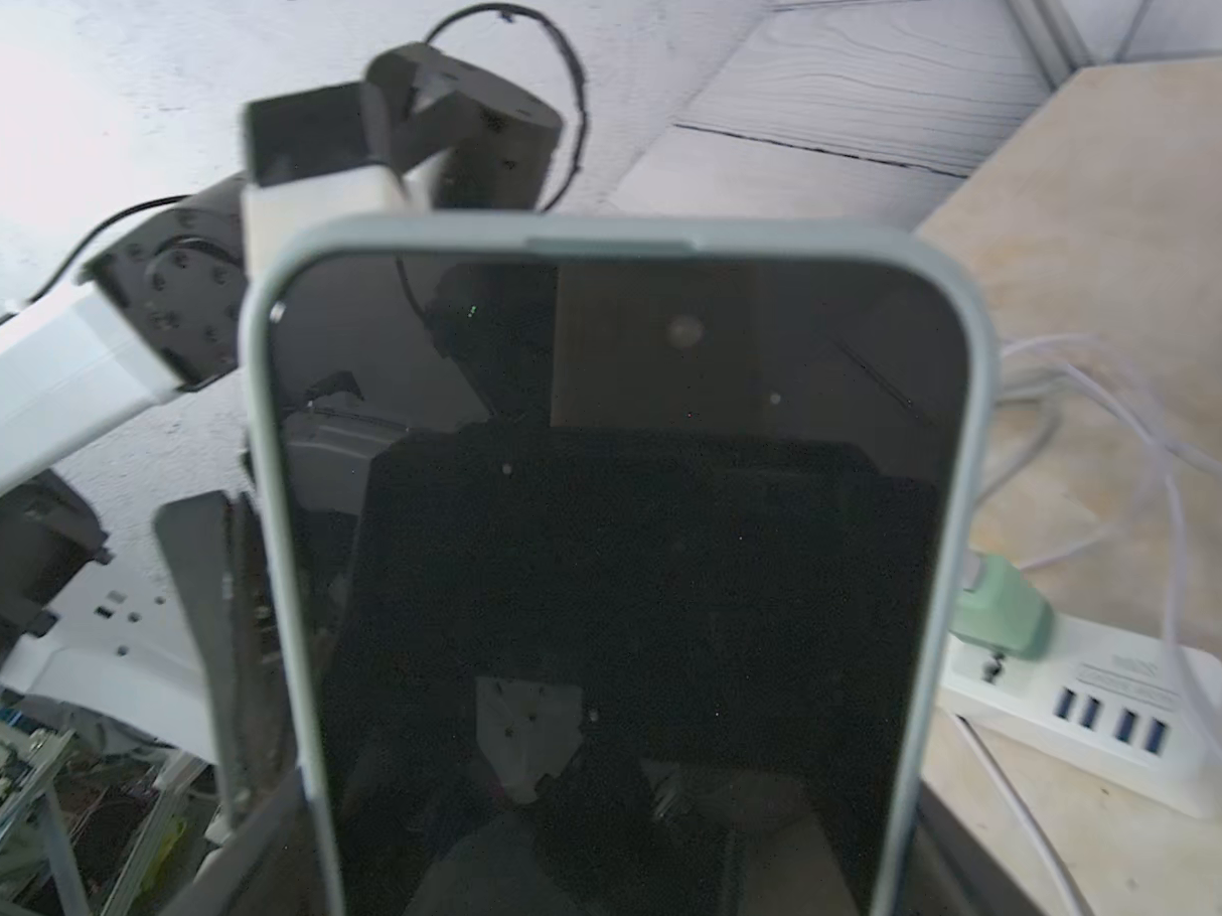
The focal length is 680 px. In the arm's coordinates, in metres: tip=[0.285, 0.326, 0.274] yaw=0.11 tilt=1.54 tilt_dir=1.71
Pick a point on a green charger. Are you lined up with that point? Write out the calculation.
Green charger: pixel (1003, 616)
Spot straight below the gripper: below the image
Error right in the image ≈ 0.037 m
Error up in the image ≈ 0.143 m
Image right, in the arm's axes = (cos(yaw), sin(yaw)) = (cos(0.11), sin(0.11)) = (0.994, 0.110)
Image up, in the arm's axes = (-sin(yaw), cos(yaw)) = (-0.110, 0.994)
Move = error right × image right + error up × image up = 0.037 × (0.994, 0.110) + 0.143 × (-0.110, 0.994) = (0.021, 0.146) m
Goal = tip + move = (0.285, 0.326) + (0.021, 0.146) = (0.306, 0.472) m
Length of the move = √(0.021² + 0.146²) = 0.148 m
Lined up (within 0.02 m)? 0.148 ≥ 0.02, so no
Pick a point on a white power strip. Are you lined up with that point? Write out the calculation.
White power strip: pixel (1090, 700)
Spot straight below the gripper: below the image
Error right in the image ≈ 0.046 m
Error up in the image ≈ 0.119 m
Image right, in the arm's axes = (cos(yaw), sin(yaw)) = (cos(0.11), sin(0.11)) = (0.994, 0.110)
Image up, in the arm's axes = (-sin(yaw), cos(yaw)) = (-0.110, 0.994)
Move = error right × image right + error up × image up = 0.046 × (0.994, 0.110) + 0.119 × (-0.110, 0.994) = (0.033, 0.123) m
Goal = tip + move = (0.285, 0.326) + (0.033, 0.123) = (0.318, 0.449) m
Length of the move = √(0.033² + 0.123²) = 0.127 m
Lined up (within 0.02 m)? 0.127 ≥ 0.02, so no
